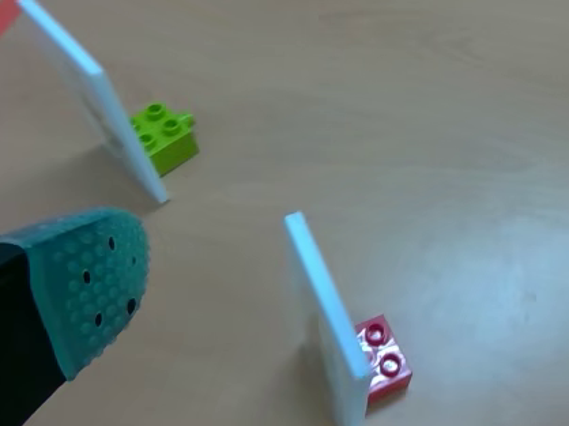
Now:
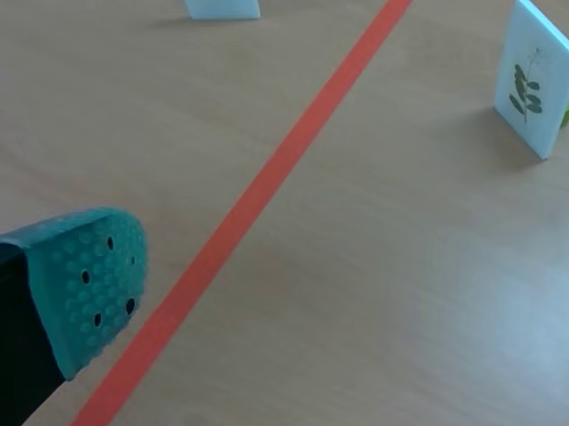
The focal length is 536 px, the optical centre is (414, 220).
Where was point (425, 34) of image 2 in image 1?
[23, 63]
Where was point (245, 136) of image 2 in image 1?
out of view
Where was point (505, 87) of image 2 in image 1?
[93, 120]
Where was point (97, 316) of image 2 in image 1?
on the gripper
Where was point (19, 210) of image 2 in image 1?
out of view
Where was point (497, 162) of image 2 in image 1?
hidden
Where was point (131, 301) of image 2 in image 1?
on the gripper
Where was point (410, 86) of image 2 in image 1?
out of view
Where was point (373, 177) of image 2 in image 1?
out of view
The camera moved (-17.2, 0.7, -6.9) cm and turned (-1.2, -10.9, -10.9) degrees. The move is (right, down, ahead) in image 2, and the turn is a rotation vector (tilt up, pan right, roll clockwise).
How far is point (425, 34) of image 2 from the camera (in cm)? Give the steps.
In image 1: (23, 63)
Lens distortion: too large to triangulate
Estimated depth ≈ 45.2 cm
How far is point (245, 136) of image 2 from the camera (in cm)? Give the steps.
In image 1: out of view, so can't triangulate
Estimated depth ≈ 40.1 cm
